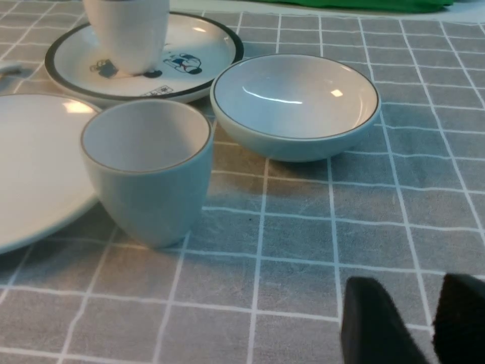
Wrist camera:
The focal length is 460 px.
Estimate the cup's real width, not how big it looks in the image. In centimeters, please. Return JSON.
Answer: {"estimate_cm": 6.6}
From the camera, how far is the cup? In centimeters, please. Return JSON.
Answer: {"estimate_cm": 22.9}
